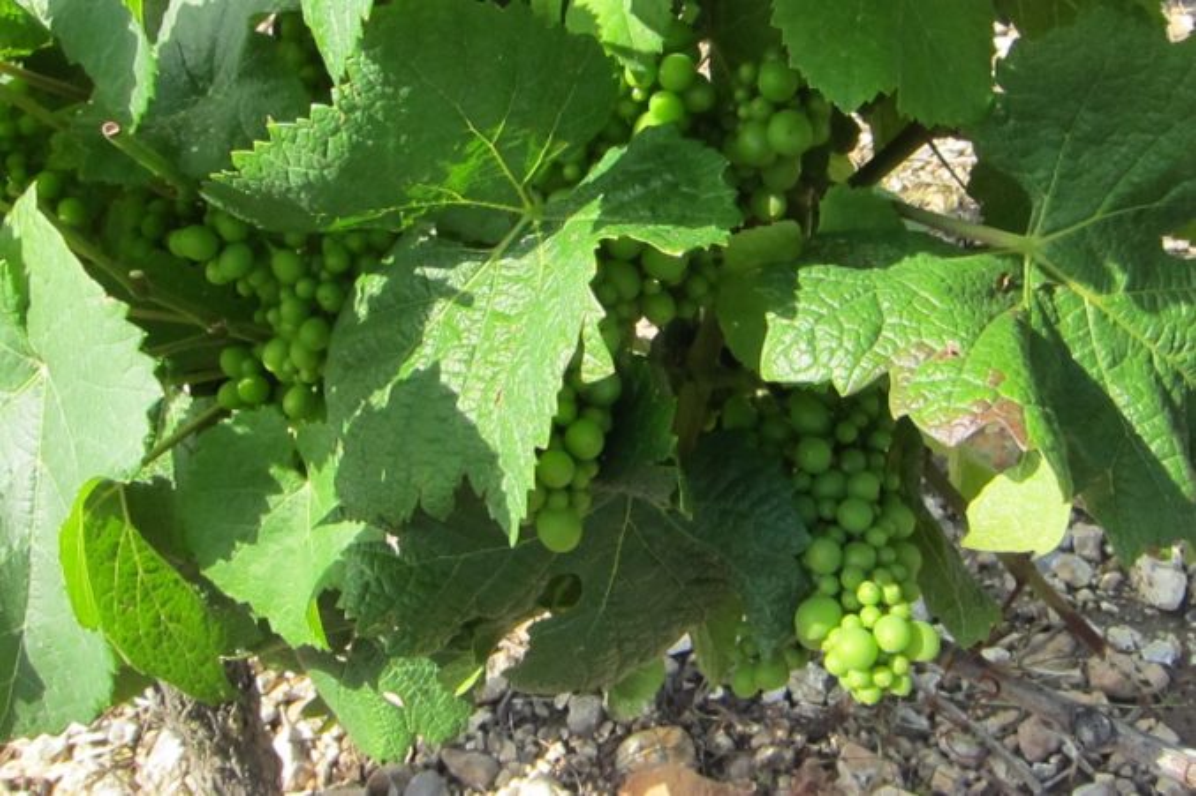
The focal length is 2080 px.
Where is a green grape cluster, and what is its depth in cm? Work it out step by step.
Pixel: (855, 546)
Edge pixels: (831, 394), (880, 698)
Size in pixels = sqrt((880 - 831)**2 + (698 - 394)**2) = 308 px
True size ~ 10.9 cm
Distance = focal length * true size / size in pixels = 2080 * 10.9 / 308 = 73.6 cm
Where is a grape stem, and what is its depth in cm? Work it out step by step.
Pixel: (698, 385)
Edge pixels: (682, 458), (712, 313)
Size in pixels = sqrt((712 - 682)**2 + (458 - 313)**2) = 148 px
True size ~ 5.6 cm
Distance = focal length * true size / size in pixels = 2080 * 5.6 / 148 = 78.7 cm
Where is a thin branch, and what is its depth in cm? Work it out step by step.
Pixel: (965, 228)
Edge pixels: (893, 205), (1030, 247)
Size in pixels = sqrt((1030 - 893)**2 + (247 - 205)**2) = 143 px
True size ~ 5.1 cm
Distance = focal length * true size / size in pixels = 2080 * 5.1 / 143 = 74.2 cm
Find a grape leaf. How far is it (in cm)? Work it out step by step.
Pixel: (497, 334)
Edge pixels: (338, 486), (695, 143)
Size in pixels = sqrt((695 - 338)**2 + (486 - 143)**2) = 495 px
True size ~ 15.9 cm
Distance = focal length * true size / size in pixels = 2080 * 15.9 / 495 = 66.8 cm
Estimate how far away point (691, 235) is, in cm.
64.8
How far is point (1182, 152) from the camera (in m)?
0.73
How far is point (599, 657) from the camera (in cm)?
81.8
